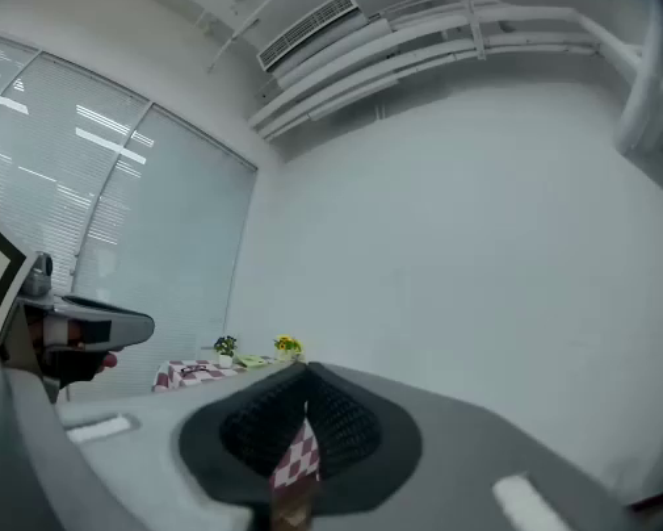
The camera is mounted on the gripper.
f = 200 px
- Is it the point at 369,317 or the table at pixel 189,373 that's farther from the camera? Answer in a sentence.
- Of the point at 369,317 and the table at pixel 189,373, the camera is farther from the point at 369,317.
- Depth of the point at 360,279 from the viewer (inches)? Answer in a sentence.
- Along the camera's viewing axis, the point at 360,279 is 46.0 inches out.
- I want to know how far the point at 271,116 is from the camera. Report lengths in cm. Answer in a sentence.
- The distance from the camera to the point at 271,116 is 161.3 centimetres.
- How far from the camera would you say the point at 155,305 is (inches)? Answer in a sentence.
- The point at 155,305 has a depth from the camera of 37.8 inches.
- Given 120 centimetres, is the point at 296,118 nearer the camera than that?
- no
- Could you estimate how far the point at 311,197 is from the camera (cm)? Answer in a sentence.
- The point at 311,197 lies at roughly 156.1 centimetres from the camera.
